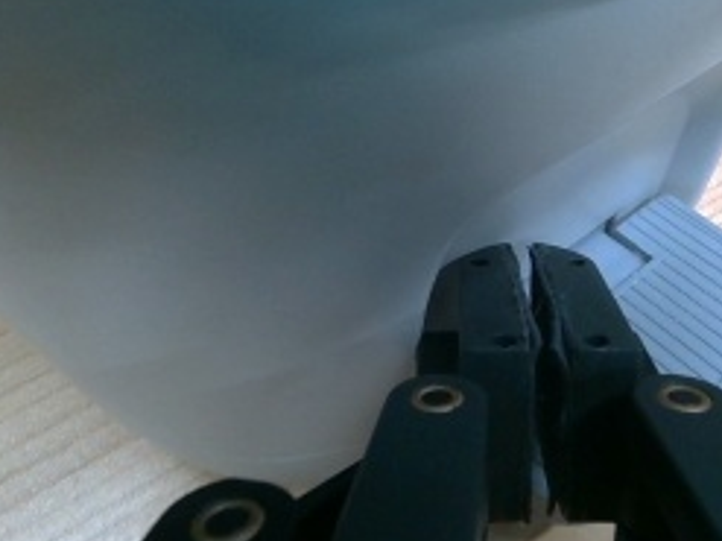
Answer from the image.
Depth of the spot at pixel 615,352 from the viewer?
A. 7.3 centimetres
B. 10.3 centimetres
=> A
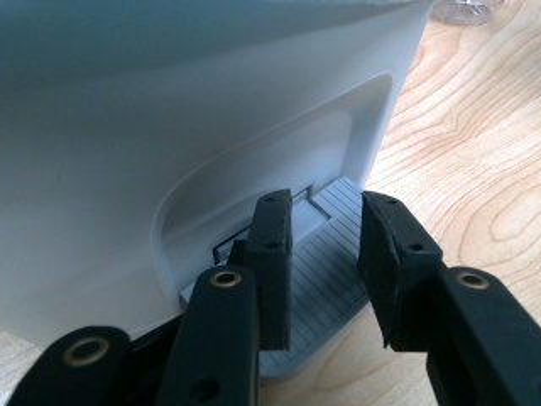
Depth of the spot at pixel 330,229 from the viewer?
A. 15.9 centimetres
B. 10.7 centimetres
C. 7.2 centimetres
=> B
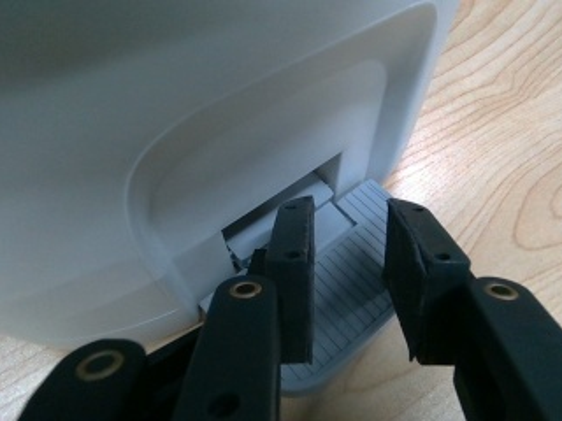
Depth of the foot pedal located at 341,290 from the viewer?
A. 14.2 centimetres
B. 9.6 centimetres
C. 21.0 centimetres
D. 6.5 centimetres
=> B
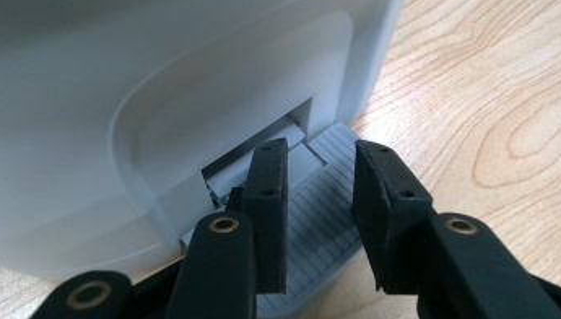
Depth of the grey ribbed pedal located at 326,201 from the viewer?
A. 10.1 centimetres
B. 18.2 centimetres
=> A
